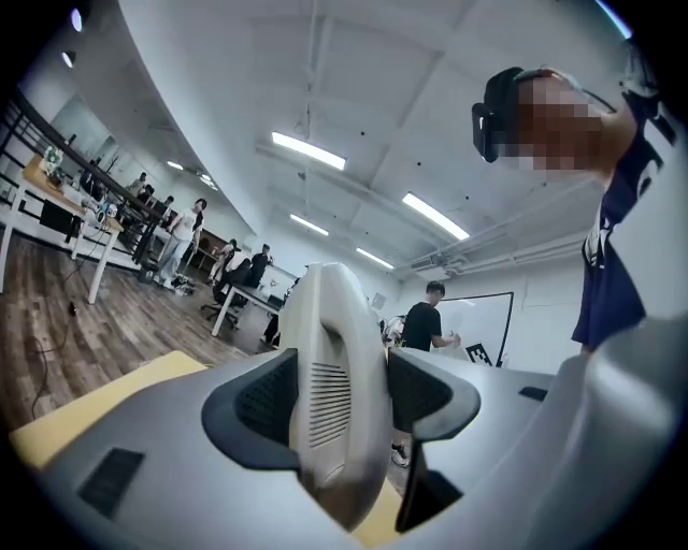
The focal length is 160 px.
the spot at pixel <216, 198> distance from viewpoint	5.30 m
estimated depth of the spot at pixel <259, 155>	3.32 m
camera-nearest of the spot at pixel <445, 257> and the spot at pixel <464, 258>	the spot at pixel <464, 258>
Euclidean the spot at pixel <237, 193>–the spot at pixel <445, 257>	5.66 m
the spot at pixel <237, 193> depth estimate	3.57 m
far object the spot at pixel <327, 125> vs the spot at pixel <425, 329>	the spot at pixel <327, 125>
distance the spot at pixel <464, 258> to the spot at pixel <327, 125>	3.94 m
